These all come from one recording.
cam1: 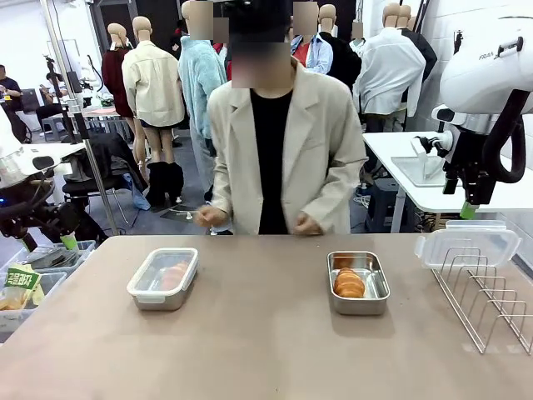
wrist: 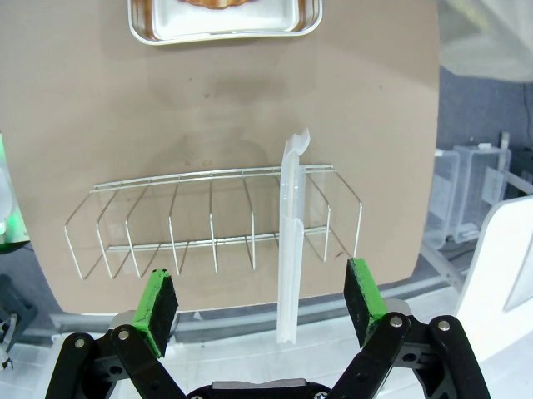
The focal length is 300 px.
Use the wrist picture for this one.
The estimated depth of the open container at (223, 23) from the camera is 28.9 cm.
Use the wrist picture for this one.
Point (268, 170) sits 36.4 cm from the camera.
